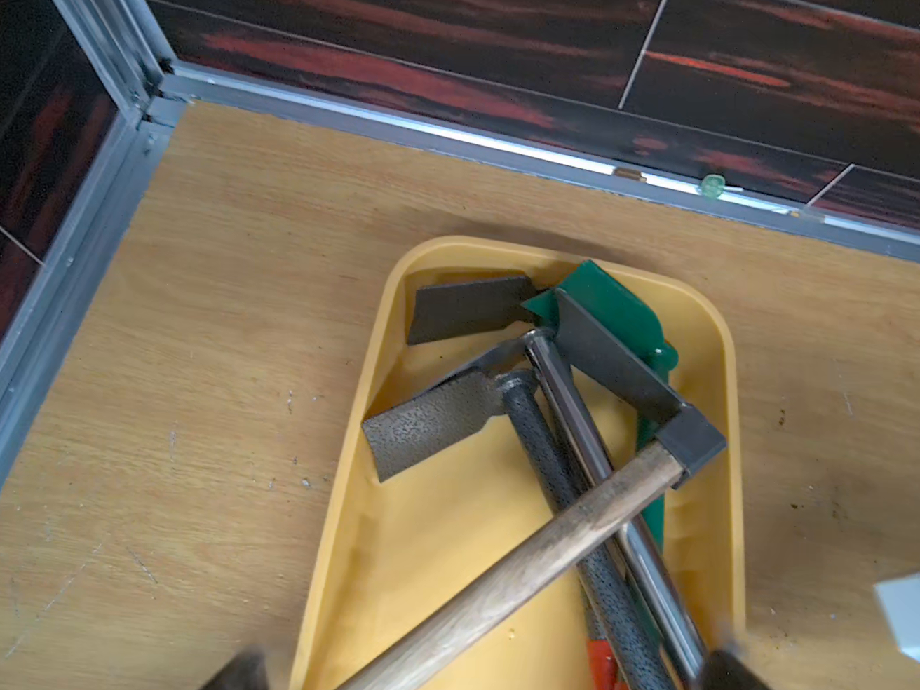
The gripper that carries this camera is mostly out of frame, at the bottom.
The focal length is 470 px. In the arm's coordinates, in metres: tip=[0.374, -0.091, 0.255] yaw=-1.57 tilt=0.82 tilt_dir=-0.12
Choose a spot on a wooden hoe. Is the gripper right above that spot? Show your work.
Wooden hoe: pixel (461, 619)
Spot straight below the gripper: (433, 625)
Gap right in the image ~ 0.013 m
Gap up in the image ~ 0.003 m
Image right, in the arm's axes = (cos(yaw), sin(yaw)) = (cos(-1.57), sin(-1.57)) = (0.001, -1.000)
Image up, in the arm's axes = (-sin(yaw), cos(yaw)) = (1.000, 0.001)
Move = gap right * image right + gap up * image up = 0.013 * (0.001, -1.000) + 0.003 * (1.000, 0.001) = (0.003, -0.013) m
Goal = tip + move = (0.374, -0.091) + (0.003, -0.013) = (0.377, -0.104) m
Length of the move = sqrt(0.003**2 + (-0.013)**2) = 0.013 m
Lined up (within 0.02 m)? 0.013 < 0.02, so yes
